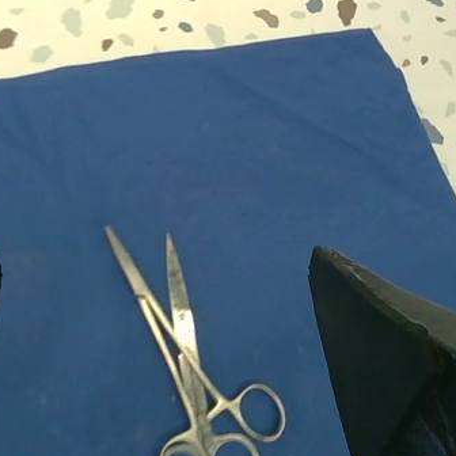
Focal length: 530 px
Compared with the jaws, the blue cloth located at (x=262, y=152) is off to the right.
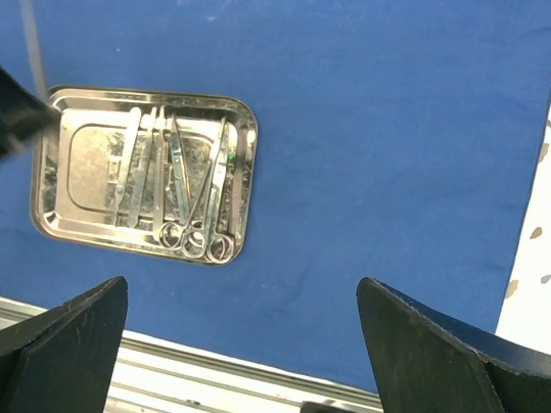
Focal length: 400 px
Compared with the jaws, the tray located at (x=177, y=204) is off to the left.
